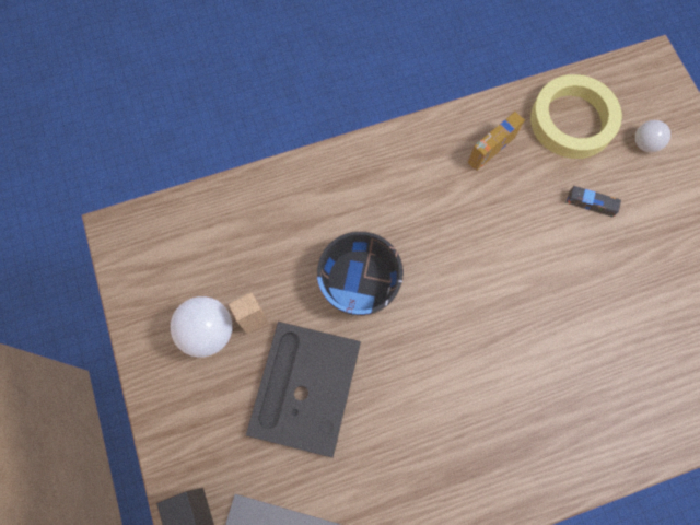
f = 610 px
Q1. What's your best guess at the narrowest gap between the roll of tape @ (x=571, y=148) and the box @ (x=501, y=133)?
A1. Approx. 2.6cm.

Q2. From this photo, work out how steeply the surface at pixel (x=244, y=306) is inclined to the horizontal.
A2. Approx. 0°.

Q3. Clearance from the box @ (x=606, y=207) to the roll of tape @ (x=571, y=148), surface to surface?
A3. Approx. 4.6cm.

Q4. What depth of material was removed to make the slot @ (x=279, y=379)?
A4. Approx. 1.0cm.

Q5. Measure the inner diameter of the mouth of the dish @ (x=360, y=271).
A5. Approx. 8.9cm.

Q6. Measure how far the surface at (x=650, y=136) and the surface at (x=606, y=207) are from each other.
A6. Approx. 10.6cm.

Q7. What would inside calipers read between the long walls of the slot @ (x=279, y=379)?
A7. Approx. 2.2cm.

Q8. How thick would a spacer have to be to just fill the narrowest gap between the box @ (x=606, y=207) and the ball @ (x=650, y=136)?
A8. Approx. 7.8cm.

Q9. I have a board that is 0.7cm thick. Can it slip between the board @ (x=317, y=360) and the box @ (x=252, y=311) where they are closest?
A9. Yep.

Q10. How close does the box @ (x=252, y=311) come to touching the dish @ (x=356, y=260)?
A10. Approx. 6.9cm.

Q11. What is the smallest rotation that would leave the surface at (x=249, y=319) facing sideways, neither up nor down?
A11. Approx. 1°.

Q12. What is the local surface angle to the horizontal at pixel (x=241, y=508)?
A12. Approx. 0°.

